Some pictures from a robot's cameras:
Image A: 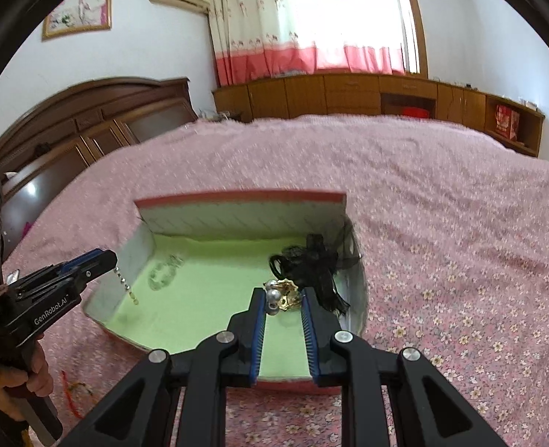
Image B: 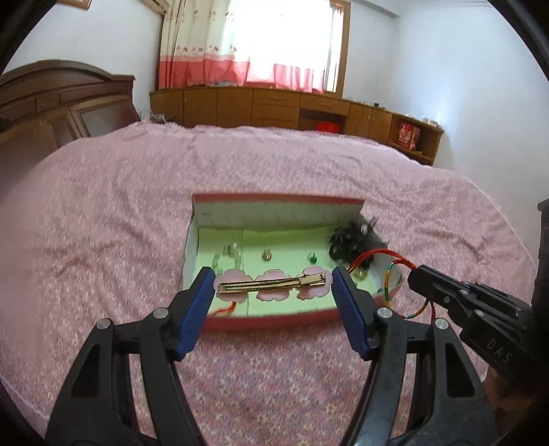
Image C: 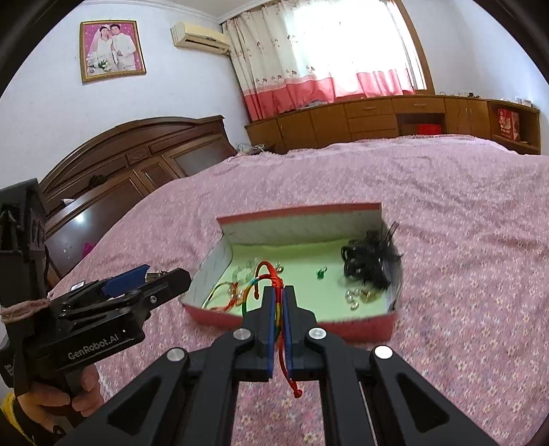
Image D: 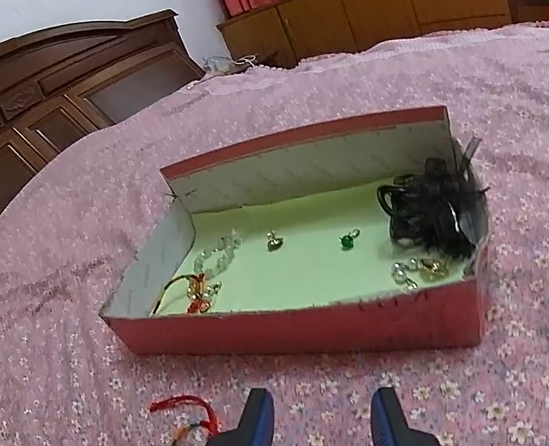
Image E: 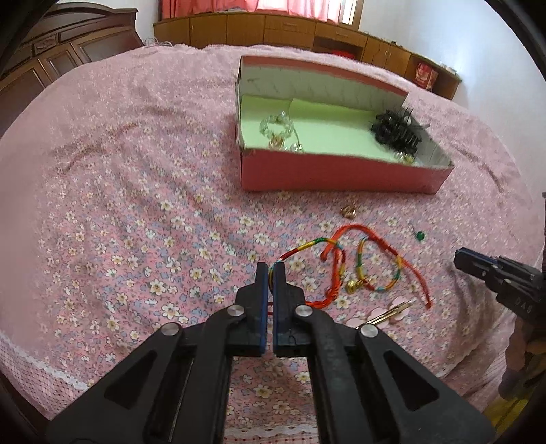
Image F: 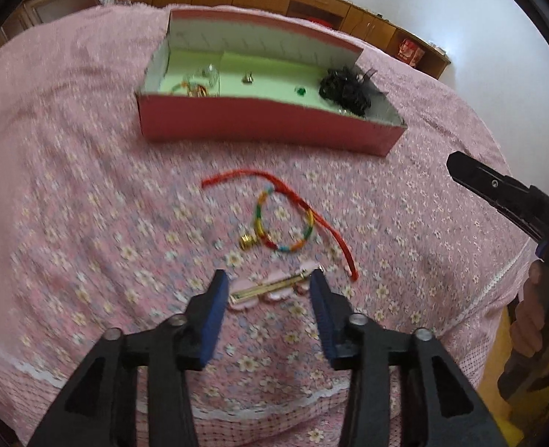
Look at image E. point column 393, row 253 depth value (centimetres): 16
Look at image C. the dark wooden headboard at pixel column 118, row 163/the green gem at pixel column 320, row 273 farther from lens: dark wooden headboard
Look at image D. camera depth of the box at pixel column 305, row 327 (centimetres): 22
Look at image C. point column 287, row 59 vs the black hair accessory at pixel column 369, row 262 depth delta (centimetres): 172
